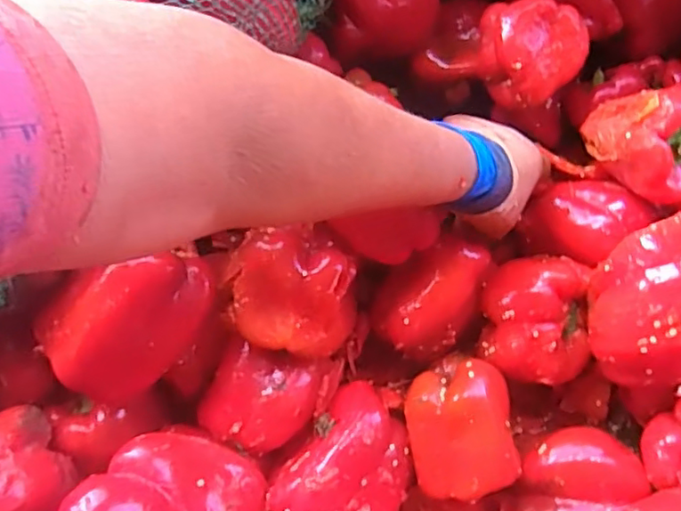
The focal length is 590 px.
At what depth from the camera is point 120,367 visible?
1.395 ft

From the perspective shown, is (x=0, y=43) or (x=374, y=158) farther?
(x=374, y=158)

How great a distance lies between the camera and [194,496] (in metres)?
0.417

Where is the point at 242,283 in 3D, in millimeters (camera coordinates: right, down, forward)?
(-71, 21, 450)

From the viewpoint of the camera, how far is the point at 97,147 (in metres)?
0.190

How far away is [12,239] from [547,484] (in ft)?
1.331

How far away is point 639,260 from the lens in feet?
1.310

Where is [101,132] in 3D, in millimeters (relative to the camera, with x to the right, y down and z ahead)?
(-73, -38, 190)

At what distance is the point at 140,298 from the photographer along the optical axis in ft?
1.349

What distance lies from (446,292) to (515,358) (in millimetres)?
74

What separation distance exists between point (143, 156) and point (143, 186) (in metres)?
0.012

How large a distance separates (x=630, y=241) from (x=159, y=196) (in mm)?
329

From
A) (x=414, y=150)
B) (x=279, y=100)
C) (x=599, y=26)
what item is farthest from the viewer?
(x=599, y=26)

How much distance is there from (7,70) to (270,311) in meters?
0.299

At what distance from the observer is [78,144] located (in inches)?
7.28

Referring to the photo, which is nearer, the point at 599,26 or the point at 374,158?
the point at 374,158

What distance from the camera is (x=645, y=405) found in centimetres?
46.1

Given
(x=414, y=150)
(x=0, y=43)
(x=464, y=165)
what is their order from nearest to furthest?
(x=0, y=43) < (x=414, y=150) < (x=464, y=165)

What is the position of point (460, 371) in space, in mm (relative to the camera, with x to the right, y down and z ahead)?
(92, 89, 448)

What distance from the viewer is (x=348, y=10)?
0.495m

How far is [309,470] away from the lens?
434 millimetres

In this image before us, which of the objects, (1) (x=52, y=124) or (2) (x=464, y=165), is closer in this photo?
(1) (x=52, y=124)

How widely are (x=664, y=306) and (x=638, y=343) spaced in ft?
0.103
